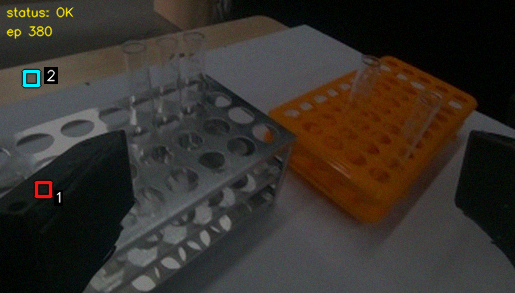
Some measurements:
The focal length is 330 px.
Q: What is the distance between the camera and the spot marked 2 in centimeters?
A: 38
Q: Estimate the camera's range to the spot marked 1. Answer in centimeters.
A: 6
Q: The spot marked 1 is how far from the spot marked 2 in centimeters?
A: 39
